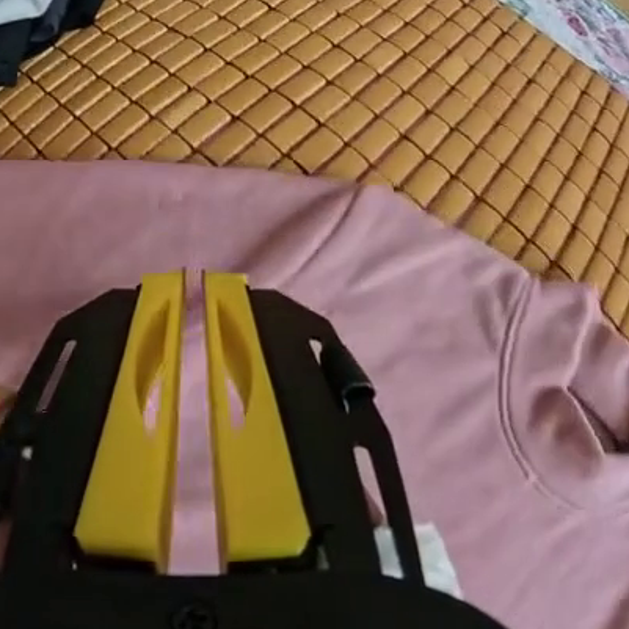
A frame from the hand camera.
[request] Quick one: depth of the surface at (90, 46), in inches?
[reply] Close to 11.4 inches.
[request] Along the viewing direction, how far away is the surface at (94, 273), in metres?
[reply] That's 0.240 metres.
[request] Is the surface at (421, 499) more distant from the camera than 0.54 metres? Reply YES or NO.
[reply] NO
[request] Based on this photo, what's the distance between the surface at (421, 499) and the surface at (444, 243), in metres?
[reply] Close to 0.148 metres.
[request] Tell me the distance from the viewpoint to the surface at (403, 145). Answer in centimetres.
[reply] It's 29.7 centimetres away.
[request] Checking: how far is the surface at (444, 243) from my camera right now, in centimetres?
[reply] The surface at (444, 243) sits about 26.6 centimetres away.
